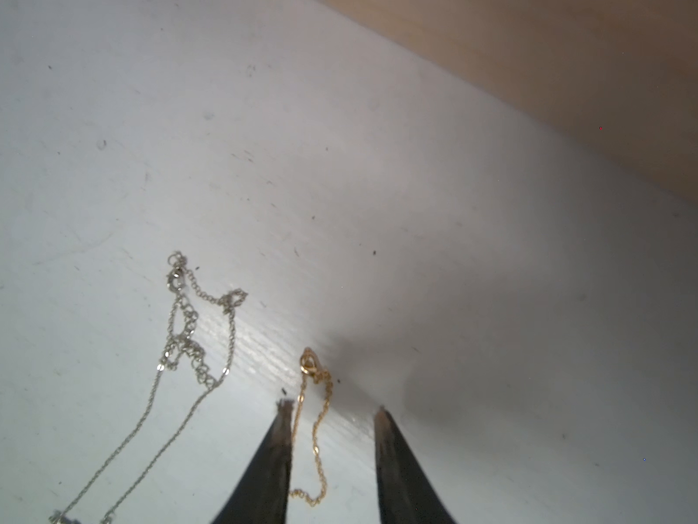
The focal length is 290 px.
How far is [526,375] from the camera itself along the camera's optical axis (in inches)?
4.29

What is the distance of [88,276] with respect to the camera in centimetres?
11.3

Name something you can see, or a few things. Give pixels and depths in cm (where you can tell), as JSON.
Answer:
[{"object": "table", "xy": [42, 159], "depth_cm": 10.9}, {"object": "gold necklace", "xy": [314, 436]}]

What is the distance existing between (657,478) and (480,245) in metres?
0.097

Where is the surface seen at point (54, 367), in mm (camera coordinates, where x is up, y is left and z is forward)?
(-43, 129, 119)

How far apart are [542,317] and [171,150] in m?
0.145

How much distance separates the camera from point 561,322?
10.6cm

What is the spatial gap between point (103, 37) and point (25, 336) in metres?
0.121

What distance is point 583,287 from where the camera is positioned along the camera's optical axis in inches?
4.12

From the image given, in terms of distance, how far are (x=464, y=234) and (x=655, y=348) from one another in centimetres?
7.2

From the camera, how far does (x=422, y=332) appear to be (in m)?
0.109

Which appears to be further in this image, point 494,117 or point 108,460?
point 108,460

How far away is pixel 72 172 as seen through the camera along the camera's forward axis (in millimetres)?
109

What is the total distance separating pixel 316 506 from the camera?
11.9cm

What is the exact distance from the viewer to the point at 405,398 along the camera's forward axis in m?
0.112

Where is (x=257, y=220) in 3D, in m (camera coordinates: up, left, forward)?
(0.015, 0.035, 0.108)
